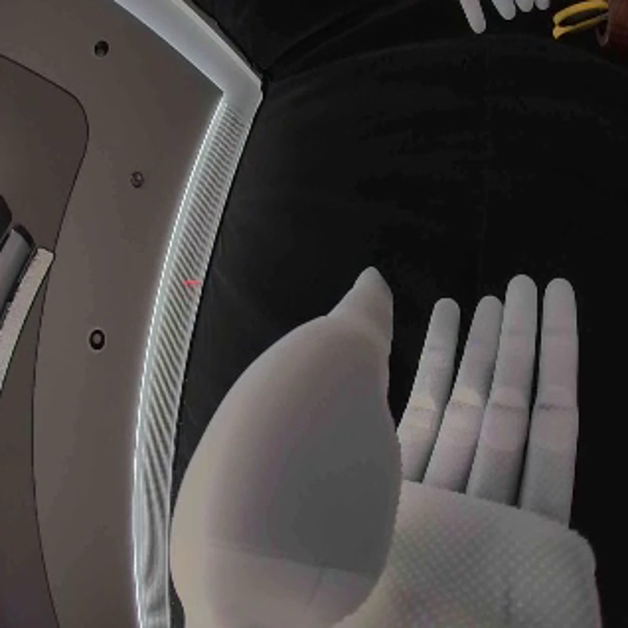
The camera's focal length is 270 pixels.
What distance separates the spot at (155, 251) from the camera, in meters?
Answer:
Roughly 1.20 m
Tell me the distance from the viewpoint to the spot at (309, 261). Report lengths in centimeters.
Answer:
Roughly 88 cm
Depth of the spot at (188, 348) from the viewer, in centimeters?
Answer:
Roughly 132 cm
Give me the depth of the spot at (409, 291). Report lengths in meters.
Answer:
Roughly 0.62 m
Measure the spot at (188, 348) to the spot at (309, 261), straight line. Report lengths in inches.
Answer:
Roughly 32 in
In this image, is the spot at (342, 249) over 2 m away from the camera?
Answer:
No
